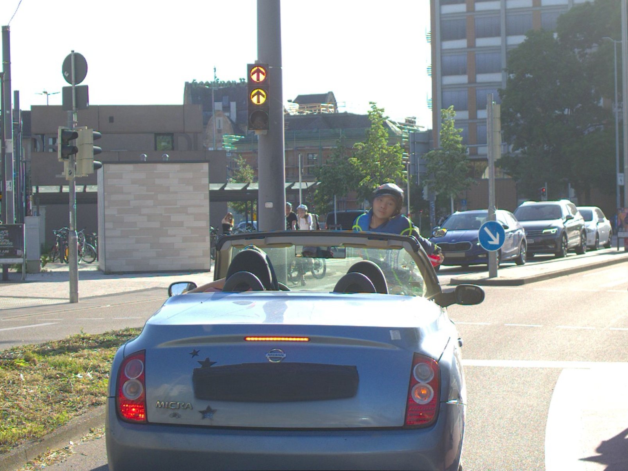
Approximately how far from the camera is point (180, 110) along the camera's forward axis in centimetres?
7247

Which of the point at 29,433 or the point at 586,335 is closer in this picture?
the point at 29,433

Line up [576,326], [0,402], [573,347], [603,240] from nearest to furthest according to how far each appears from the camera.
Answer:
[0,402], [573,347], [576,326], [603,240]

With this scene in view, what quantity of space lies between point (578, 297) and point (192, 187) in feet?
47.2

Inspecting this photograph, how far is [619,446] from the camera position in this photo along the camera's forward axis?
884 cm

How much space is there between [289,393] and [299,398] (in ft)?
0.17

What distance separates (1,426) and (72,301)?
16.2 m

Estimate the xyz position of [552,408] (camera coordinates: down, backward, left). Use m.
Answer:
(1.35, -10.58, -1.87)

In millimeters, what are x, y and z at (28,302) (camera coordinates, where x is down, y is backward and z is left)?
(1207, -24310, 5167)

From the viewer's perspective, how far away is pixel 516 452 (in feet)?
28.1

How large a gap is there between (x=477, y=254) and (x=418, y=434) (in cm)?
2629

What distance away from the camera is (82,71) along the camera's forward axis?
24691 millimetres

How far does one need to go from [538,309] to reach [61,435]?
43.6 ft

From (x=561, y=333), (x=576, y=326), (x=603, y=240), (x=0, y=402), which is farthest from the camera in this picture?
(x=603, y=240)

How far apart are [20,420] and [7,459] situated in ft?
4.33

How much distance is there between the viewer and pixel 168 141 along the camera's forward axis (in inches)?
2858

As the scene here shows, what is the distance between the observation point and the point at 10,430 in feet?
28.3

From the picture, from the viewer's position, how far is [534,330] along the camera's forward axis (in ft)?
56.1

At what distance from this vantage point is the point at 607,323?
18.1 m

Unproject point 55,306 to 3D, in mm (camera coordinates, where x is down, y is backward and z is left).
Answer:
(1228, -23453, 4511)

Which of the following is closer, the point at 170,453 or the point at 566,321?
the point at 170,453

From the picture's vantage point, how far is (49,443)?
27.0 ft

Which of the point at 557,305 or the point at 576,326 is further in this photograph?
the point at 557,305
